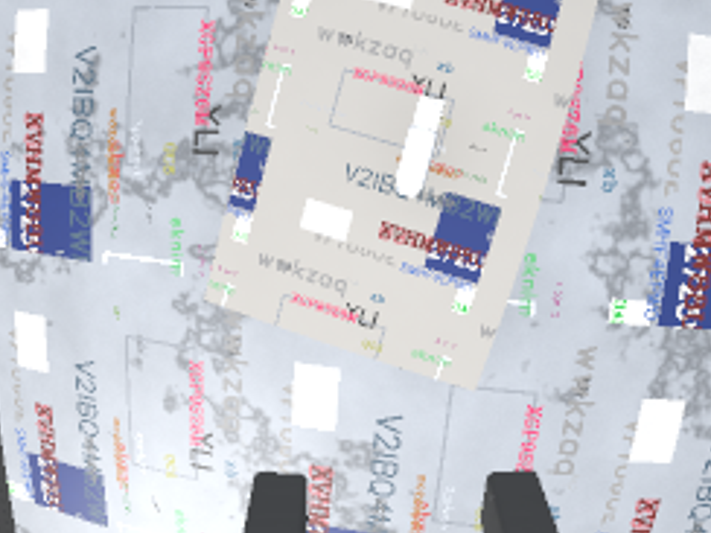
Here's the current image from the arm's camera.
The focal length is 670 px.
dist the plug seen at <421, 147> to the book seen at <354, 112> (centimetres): 4
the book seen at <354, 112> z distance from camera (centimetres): 32
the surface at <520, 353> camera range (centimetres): 34
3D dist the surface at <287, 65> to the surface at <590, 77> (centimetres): 15
